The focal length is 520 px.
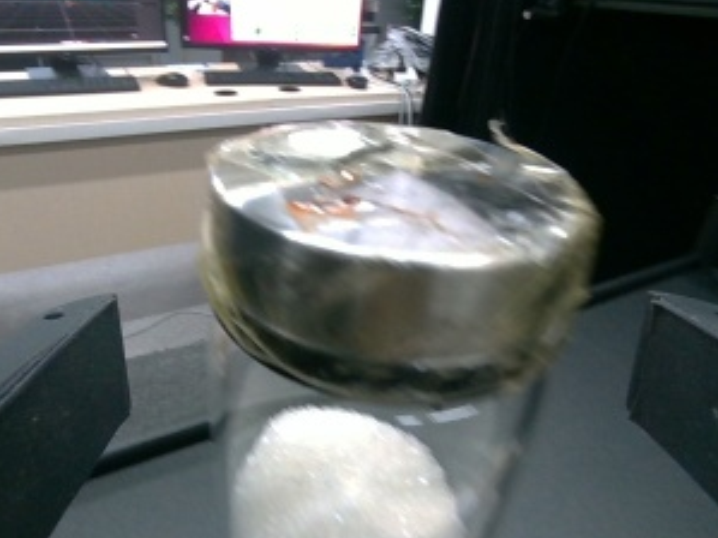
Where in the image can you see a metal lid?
(390,260)

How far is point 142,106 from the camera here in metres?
1.351

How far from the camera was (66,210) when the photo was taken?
1361mm

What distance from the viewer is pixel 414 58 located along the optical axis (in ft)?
5.978

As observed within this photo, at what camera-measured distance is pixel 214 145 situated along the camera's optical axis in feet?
4.875

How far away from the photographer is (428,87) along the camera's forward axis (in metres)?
1.292

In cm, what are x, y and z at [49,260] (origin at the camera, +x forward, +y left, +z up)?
(140.7, 86.3, 2.3)

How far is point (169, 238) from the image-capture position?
155.7 cm

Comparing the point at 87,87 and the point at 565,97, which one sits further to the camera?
the point at 87,87

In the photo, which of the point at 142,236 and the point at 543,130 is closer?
the point at 543,130

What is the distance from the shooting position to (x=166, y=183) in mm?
1465

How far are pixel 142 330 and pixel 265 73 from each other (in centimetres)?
95.3

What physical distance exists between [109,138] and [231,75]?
50.1 centimetres

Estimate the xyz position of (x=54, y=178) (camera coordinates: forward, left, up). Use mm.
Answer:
(1311, 790, 233)

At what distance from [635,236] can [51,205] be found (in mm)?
1434

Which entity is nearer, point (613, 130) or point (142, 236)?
point (613, 130)

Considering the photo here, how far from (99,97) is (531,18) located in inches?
44.63

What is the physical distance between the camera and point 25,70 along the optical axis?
5.241ft
